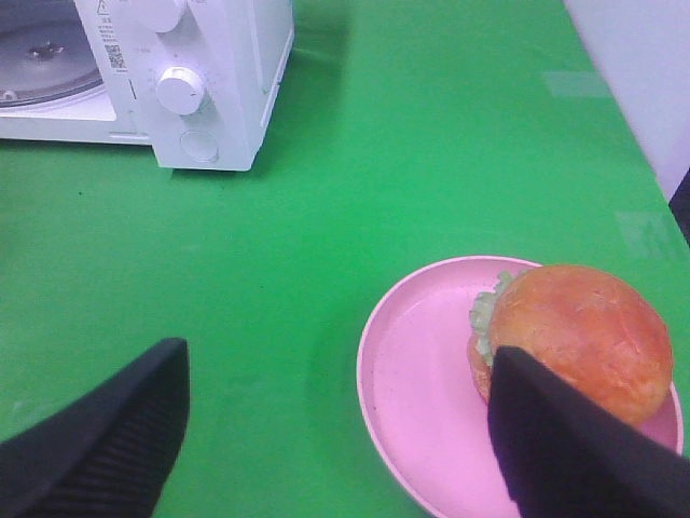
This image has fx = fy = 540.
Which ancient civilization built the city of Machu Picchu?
Machu Picchu was built by the Inca.
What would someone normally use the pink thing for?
It is a plate, normally used for holding or serving food.
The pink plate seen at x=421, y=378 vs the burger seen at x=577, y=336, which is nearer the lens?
burger
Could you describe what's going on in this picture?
A pink plate with a rounded, orange-brown food item that looks like a toy burger or bun sits on a bright green surface. In the upper left is part of a white appliance-like object with round knobs. Two dark, blurry gripper fingers show at the bottom of the view.
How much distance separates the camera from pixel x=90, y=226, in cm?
49.5
